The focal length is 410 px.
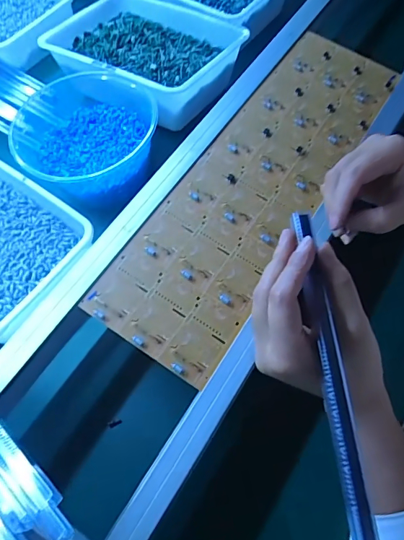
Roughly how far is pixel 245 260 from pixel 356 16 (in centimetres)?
42.4

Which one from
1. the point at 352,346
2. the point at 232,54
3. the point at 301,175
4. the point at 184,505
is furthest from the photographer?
the point at 232,54

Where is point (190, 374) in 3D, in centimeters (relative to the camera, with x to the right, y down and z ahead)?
(-0.8, 7.7, 31.2)

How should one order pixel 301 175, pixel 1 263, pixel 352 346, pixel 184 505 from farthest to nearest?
pixel 1 263, pixel 301 175, pixel 184 505, pixel 352 346

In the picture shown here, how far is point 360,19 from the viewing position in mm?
537

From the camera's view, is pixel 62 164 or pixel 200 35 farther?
pixel 200 35

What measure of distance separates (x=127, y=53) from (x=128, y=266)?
29.5 centimetres

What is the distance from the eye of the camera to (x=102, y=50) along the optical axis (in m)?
0.482

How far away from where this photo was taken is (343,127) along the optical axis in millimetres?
394

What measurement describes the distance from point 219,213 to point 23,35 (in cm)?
37.8

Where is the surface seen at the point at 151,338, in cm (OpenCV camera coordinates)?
(-3.8, 5.2, 32.0)

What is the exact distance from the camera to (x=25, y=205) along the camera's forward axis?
443mm

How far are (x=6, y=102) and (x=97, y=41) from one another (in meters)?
0.140

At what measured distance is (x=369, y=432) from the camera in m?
0.264

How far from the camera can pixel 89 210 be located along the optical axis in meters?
0.447

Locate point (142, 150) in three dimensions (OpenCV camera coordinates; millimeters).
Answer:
(-59, -119, 411)

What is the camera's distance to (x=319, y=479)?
32.0 centimetres

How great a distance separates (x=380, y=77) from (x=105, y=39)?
0.324 metres

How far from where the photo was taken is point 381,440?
267mm

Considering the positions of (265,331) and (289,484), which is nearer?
(265,331)

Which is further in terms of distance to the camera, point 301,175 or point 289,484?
point 301,175

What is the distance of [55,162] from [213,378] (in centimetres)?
27.8

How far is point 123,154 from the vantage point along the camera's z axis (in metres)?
0.434
